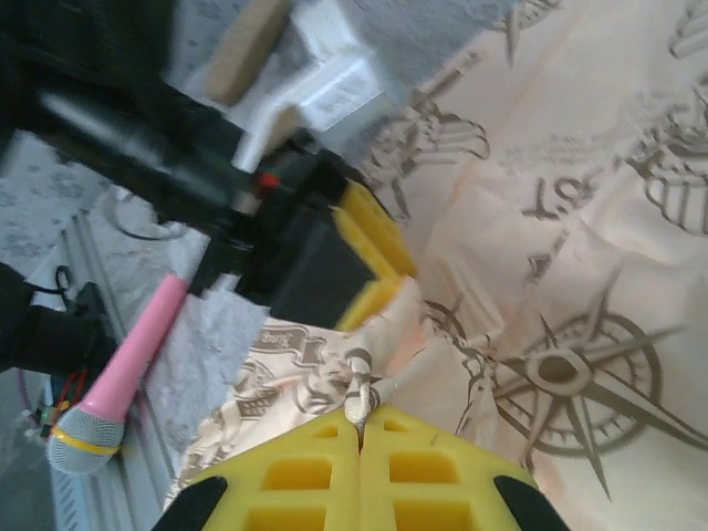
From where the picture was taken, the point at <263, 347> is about 314mm away.
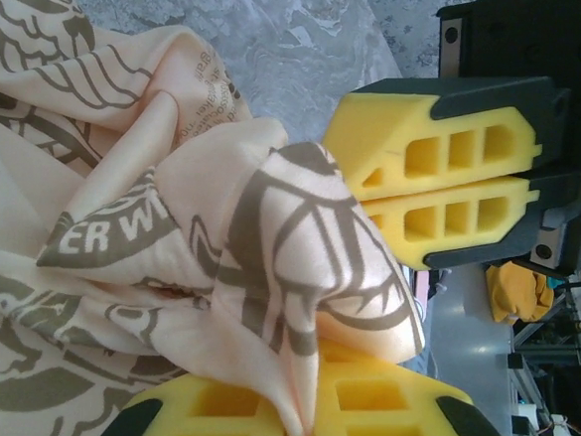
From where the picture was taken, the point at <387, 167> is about 101mm away.
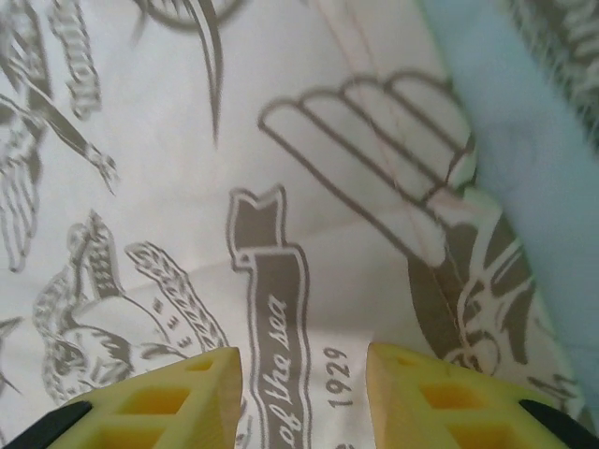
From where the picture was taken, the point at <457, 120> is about 86mm away.
